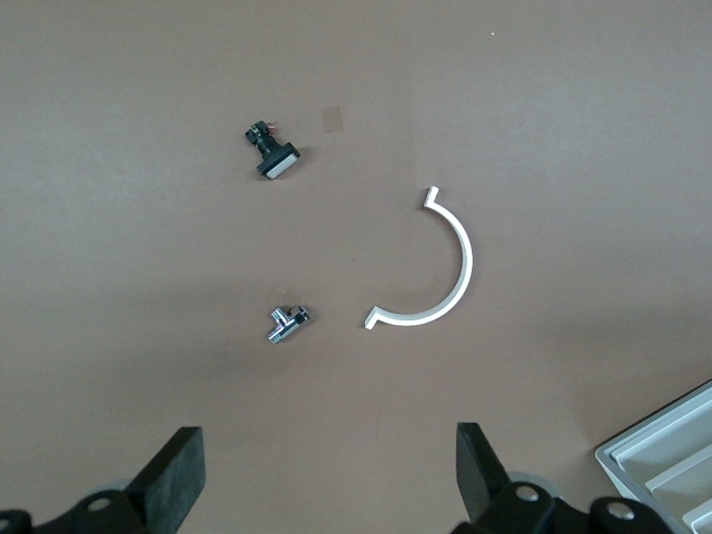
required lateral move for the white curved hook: right
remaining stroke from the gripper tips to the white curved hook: 0.383m
